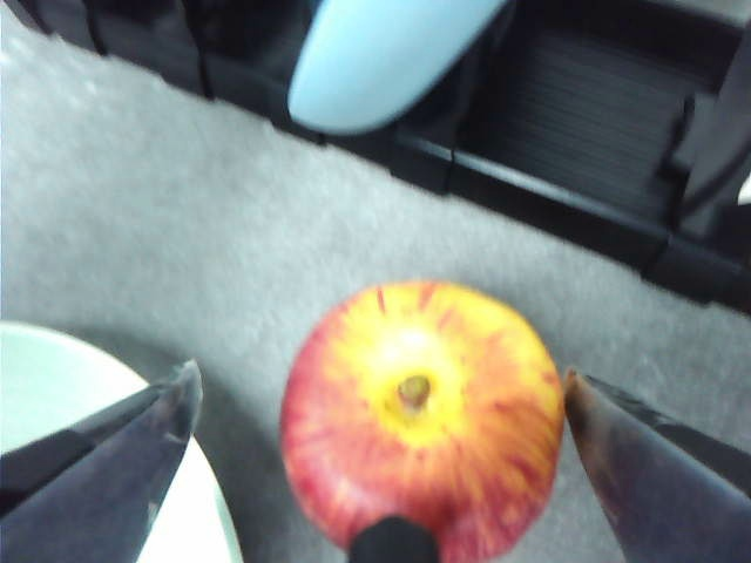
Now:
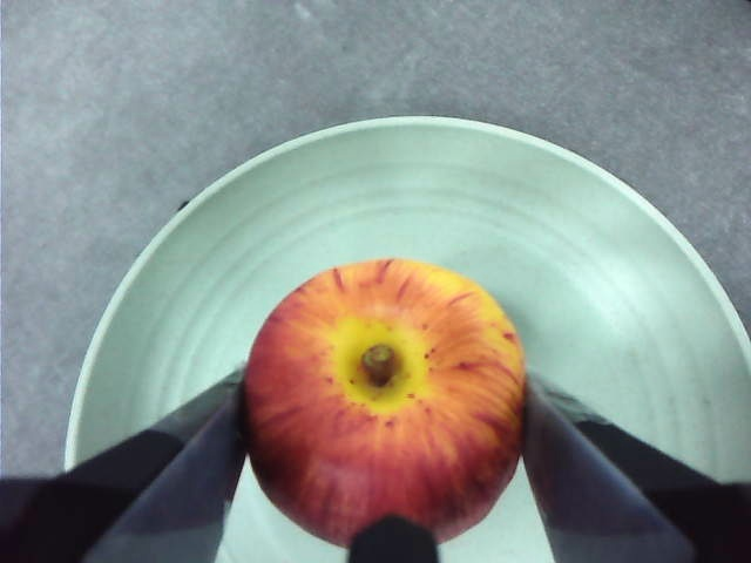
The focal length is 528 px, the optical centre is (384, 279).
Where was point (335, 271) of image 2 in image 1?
moved
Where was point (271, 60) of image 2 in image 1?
out of view
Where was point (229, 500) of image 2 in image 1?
on the gripper
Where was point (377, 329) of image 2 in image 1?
moved
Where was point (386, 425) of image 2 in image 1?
moved
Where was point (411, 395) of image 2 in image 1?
moved
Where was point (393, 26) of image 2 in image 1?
out of view
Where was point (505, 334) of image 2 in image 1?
moved
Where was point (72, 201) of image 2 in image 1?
out of view
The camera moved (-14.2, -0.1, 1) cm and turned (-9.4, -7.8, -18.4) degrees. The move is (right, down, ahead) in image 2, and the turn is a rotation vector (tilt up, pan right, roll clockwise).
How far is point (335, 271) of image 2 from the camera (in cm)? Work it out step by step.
Same point in image 1: it moved, so can't triangulate
Estimated depth ≈ 12.5 cm
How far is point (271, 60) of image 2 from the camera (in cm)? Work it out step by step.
Same point in image 1: out of view, so can't triangulate
Estimated depth ≈ 21.0 cm
